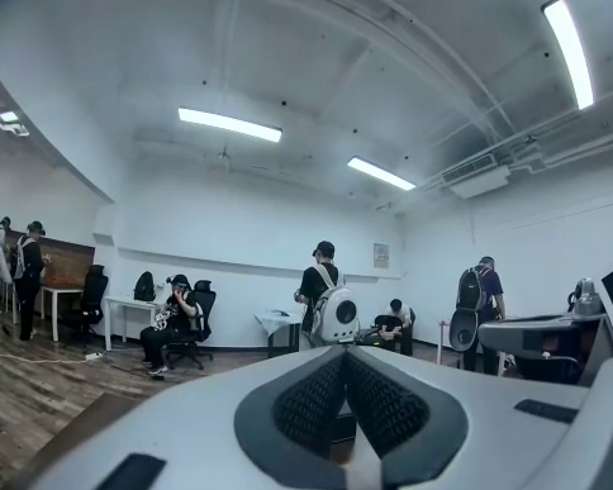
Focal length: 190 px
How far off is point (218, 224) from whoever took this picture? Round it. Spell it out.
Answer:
Three hundred fifty-two centimetres
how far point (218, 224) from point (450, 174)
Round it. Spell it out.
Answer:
Four hundred twenty-six centimetres
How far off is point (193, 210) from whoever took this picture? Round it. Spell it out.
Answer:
Three hundred forty centimetres
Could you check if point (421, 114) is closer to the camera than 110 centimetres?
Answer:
No
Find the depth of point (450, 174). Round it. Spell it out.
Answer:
Two hundred sixty-one centimetres
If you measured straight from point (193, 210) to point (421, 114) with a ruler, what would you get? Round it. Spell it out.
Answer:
Four hundred fourteen centimetres
